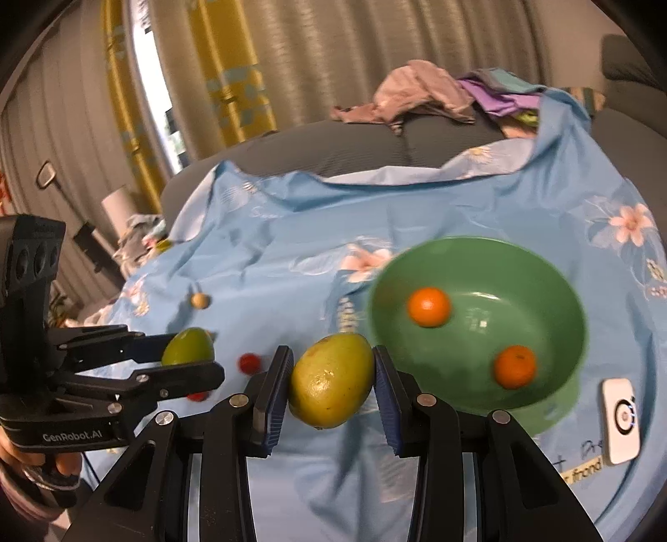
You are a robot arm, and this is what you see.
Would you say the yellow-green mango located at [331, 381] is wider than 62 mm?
no
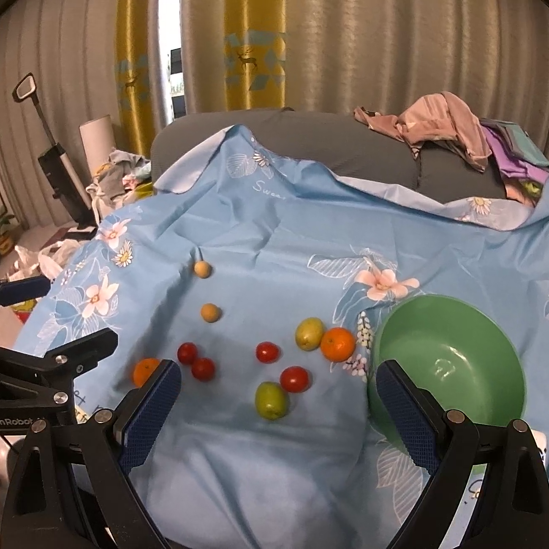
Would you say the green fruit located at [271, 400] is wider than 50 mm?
no
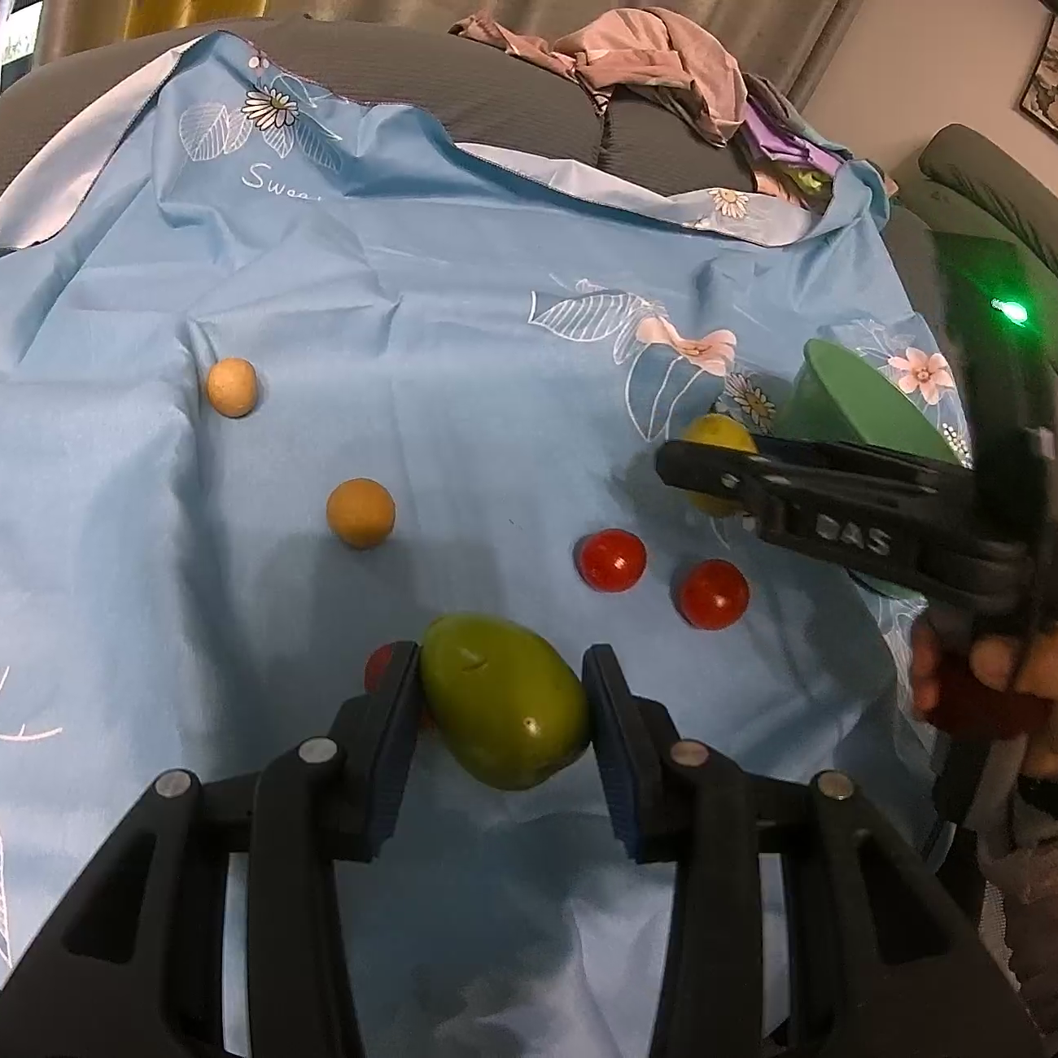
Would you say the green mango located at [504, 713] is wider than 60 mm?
no
